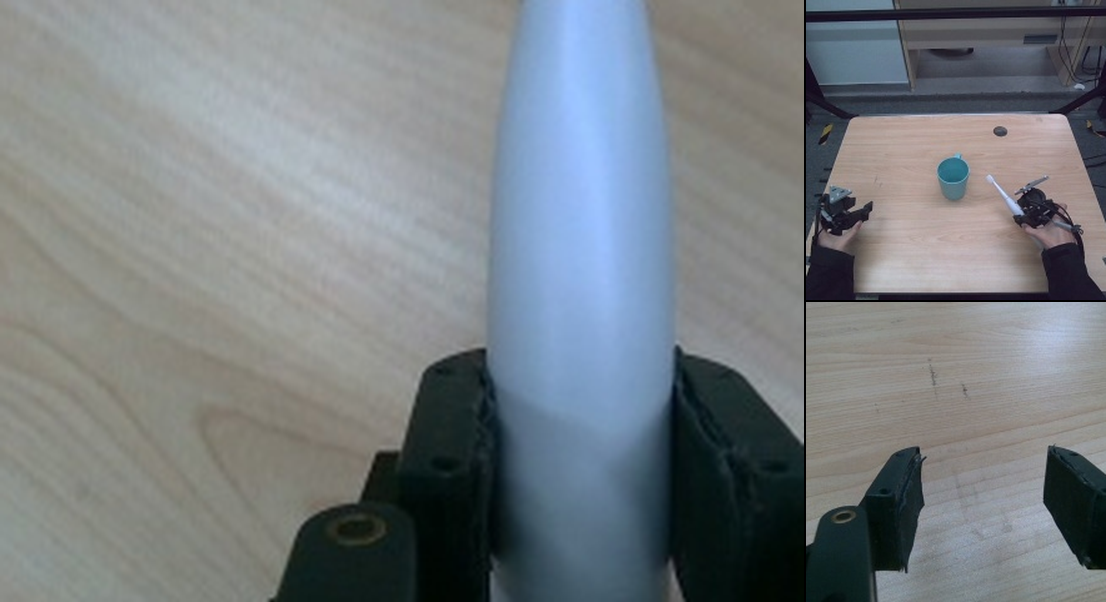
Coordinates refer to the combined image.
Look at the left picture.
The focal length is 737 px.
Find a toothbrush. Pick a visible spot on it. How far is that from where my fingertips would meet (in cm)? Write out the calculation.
Where the fingertips would meet: at (569, 407), depth ≈ 11.2 cm
Toothbrush: at (575, 299), depth ≈ 8.9 cm
Ahead = object depth − fingertip depth = 8.9 − 11.2 = -2.3 cm
Right of the fingertips ≈ -0.1 cm
Down from the fingertips ≈ -1.4 cm
Total distance = √(ahead² + right² + down²) = √((-2.3)² + (-0.1)² + (-1.4)²) = 2.7 cm
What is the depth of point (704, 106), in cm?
15.2
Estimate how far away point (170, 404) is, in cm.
14.3
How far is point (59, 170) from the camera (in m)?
0.150
